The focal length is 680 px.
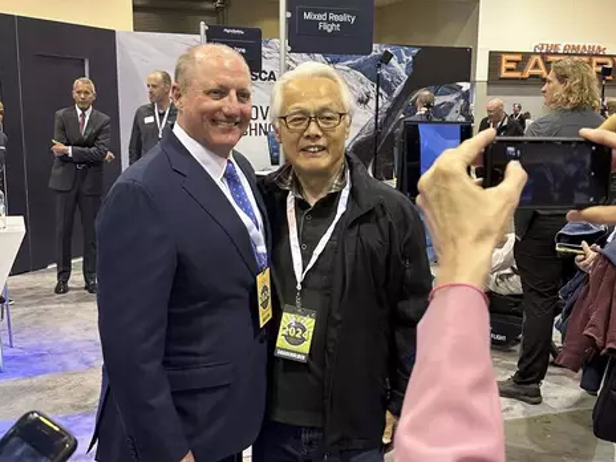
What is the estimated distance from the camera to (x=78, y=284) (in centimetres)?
619

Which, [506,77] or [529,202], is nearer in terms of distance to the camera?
[529,202]

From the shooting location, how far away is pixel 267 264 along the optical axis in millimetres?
1648

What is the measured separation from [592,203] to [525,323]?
8.77 feet

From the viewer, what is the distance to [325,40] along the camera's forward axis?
4.53 m

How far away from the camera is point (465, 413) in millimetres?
595

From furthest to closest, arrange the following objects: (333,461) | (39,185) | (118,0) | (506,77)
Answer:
(506,77) → (118,0) → (39,185) → (333,461)

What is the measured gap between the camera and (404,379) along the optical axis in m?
1.74

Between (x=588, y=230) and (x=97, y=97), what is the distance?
5.52m

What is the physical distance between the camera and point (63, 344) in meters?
4.59

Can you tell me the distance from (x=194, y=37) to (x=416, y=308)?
687cm

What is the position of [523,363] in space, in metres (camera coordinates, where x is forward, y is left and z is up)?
(3.60, -1.16, -0.71)

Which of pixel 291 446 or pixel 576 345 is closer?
pixel 291 446

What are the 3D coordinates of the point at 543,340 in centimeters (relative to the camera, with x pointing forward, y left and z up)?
(352, -123, -57)

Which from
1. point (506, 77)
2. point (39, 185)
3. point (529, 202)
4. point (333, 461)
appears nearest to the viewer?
point (529, 202)

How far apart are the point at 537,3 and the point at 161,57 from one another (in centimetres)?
723

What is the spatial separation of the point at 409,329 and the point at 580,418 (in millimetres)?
2144

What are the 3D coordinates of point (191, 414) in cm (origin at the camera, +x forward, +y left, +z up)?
(150, 25, -40)

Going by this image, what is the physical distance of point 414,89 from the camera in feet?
31.1

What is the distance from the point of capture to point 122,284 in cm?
142

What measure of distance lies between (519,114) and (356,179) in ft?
29.6

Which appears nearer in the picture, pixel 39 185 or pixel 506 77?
pixel 39 185

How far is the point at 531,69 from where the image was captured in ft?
38.4
